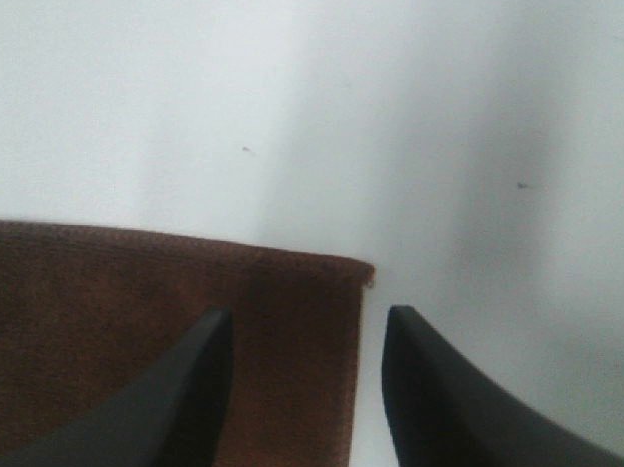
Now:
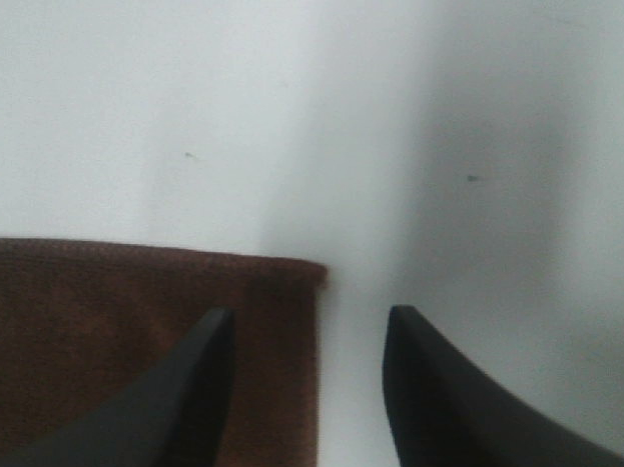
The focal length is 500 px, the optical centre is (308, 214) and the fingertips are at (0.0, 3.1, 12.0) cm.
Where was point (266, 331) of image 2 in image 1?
[311, 327]
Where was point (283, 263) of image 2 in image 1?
[332, 261]
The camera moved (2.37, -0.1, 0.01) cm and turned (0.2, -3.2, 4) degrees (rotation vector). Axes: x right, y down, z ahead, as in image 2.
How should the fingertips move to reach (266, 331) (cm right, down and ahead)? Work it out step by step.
Match in image 1: (311, 327)
Lens distortion: small
Without the rotation = (311, 327) rotated by (-0.2, 3.2, -4) degrees = (347, 328)
Disparity in x = 347 - 266 = 81 px
Pixels from centre = 347 - 308 = 39 px
Depth = (focal length * move right - pixels from centre * move ahead) / disparity = (500 * 2.37 - 39 * 0.01) / 81 = (1185 - 0.39) / 81 = 1184.61 / 81 = 14.6 cm
Right of the camera = (x - centre x) * depth / focal length = (266 - 308) * 14.6 / 500 = -1.2 cm
Down from the camera = (y - centre y) * depth / focal length = (331 - 214) * 14.6 / 500 = 3.4 cm
Offset = (right, down, depth) - fingertips = (-1.2, 3.4, 14.6) - (0.0, 3.1, 12.0) = (-1.2, 0.3, 2.6) cm
Would closing now pinch that exact spot? no
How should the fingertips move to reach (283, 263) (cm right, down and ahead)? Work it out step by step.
Match in image 1: (332, 261)
Lens distortion: small
Without the rotation = (332, 261) rotated by (-0.2, 3.2, -4) degrees = (363, 260)
Disparity in x = 363 - 283 = 80 px
Pixels from centre = 363 - 308 = 55 px
Depth = (focal length * move right - pixels from centre * move ahead) / disparity = (500 * 2.37 - 55 * 0.01) / 80 = (1185 - 0.55) / 80 = 1184.45 / 80 = 14.8 cm
Right of the camera = (x - centre x) * depth / focal length = (283 - 308) * 14.8 / 500 = -0.7 cm
Down from the camera = (y - centre y) * depth / focal length = (263 - 214) * 14.8 / 500 = 1.5 cm
Offset = (right, down, depth) - fingertips = (-0.7, 1.5, 14.8) - (0.0, 3.1, 12.0) = (-0.7, -1.6, 2.8) cm
Would closing now pinch that exact spot? no
